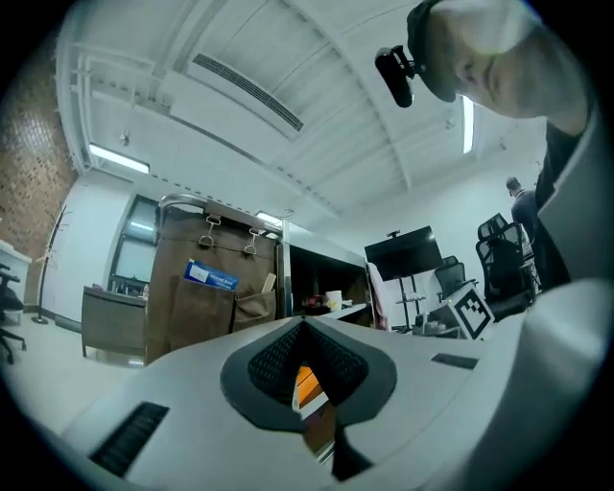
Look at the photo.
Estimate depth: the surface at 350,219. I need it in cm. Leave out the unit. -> 354.2
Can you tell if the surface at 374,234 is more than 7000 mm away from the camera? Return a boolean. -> False
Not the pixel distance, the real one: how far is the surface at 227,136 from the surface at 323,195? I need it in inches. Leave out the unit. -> 84.8
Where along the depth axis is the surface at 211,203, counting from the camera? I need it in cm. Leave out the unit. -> 27.3
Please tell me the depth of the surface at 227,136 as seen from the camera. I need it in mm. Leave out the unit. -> 1368
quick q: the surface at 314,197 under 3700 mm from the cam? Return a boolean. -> True
